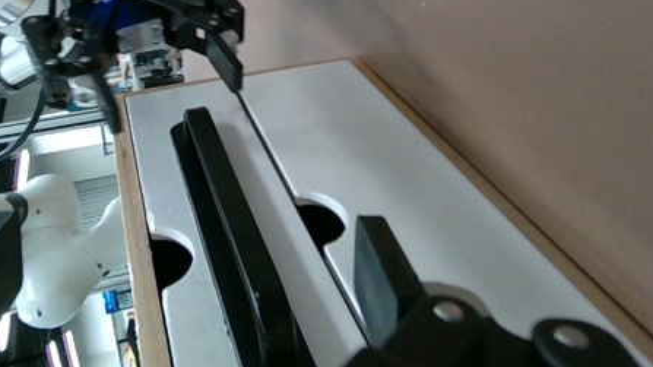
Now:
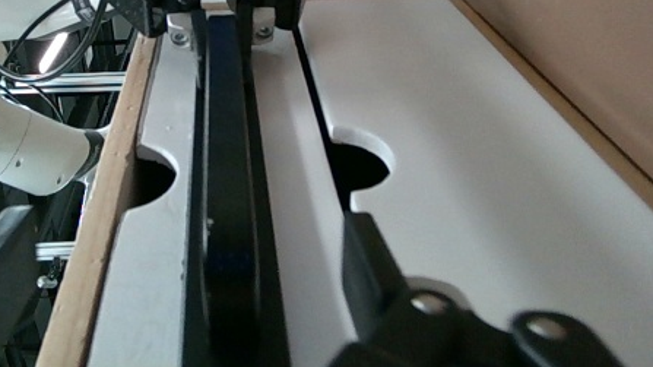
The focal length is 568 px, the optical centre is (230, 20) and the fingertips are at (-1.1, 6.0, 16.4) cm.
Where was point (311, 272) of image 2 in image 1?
[316, 316]
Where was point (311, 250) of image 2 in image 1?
[311, 298]
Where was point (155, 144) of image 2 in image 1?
[166, 226]
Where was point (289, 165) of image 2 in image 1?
[276, 230]
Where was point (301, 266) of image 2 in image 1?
[308, 310]
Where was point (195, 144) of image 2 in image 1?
[199, 223]
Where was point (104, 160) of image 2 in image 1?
[129, 251]
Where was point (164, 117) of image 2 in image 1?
[164, 202]
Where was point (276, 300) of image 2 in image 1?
[301, 339]
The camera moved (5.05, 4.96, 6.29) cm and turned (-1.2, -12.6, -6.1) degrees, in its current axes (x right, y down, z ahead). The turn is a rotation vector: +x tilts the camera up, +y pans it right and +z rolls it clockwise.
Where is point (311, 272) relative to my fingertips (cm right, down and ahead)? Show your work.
In image 1: (316, 316)
Lens distortion: small
With the camera's turn undone = (316, 316) rotated by (1.2, 12.6, 6.1) degrees = (415, 331)
Disparity in x = 415 - 311 = 104 px
Pixels from centre = 415 - 230 = 185 px
Depth = (focal length * move right - pixels from centre * move ahead) / disparity = (568 * 5.05 - 185 * 6.29) / 104 = (2868.4 - 1163.65) / 104 = 1704.75 / 104 = 16.4 cm
Right of the camera = (x - centre x) * depth / focal length = (311 - 230) * 16.4 / 568 = 2.3 cm
Down from the camera = (y - centre y) * depth / focal length = (272 - 20) * 16.4 / 568 = 7.3 cm
Offset = (right, down, depth) - fingertips = (2.3, 7.3, 16.4) - (-1.1, 6.0, 16.4) = (3.4, 1.3, 0.0) cm
Between the fingers? maybe
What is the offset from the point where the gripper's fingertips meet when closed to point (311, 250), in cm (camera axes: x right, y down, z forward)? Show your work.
In image 1: (311, 298)
Lens distortion: small
With the camera's turn undone = (311, 298) rotated by (1.2, 12.6, 6.1) degrees = (411, 311)
Disparity in x = 411 - 311 = 100 px
Pixels from centre = 411 - 230 = 181 px
Depth = (focal length * move right - pixels from centre * move ahead) / disparity = (568 * 5.05 - 181 * 6.29) / 100 = (2868.4 - 1138.49) / 100 = 1729.91 / 100 = 17.3 cm
Right of the camera = (x - centre x) * depth / focal length = (311 - 230) * 17.3 / 568 = 2.5 cm
Down from the camera = (y - centre y) * depth / focal length = (250 - 20) * 17.3 / 568 = 7.0 cm
Offset = (right, down, depth) - fingertips = (2.5, 7.0, 17.3) - (-1.1, 6.0, 16.4) = (3.6, 1.0, 0.9) cm
Between the fingers? maybe
